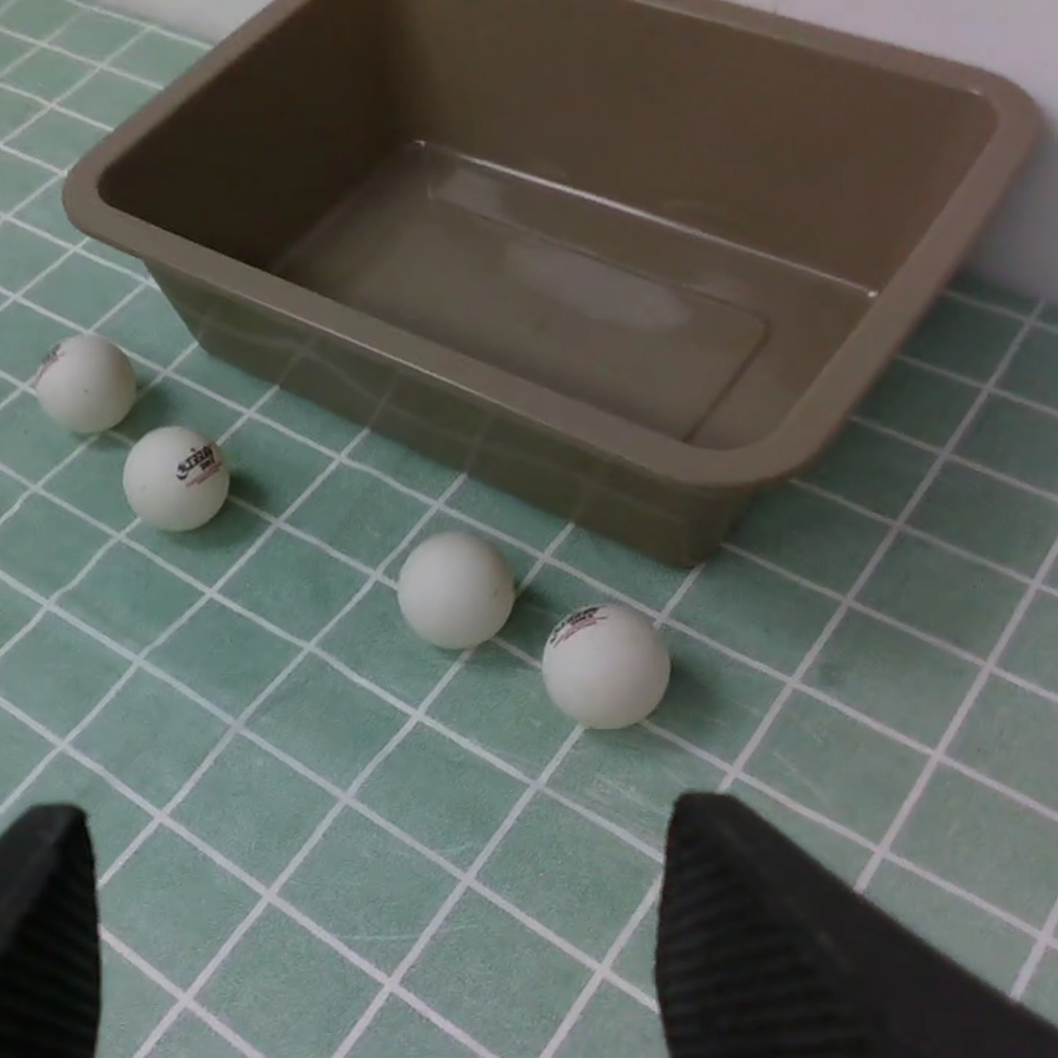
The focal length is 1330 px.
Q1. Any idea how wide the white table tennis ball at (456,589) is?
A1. I'd say 34 mm.

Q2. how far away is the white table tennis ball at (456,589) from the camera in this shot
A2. 389 mm.

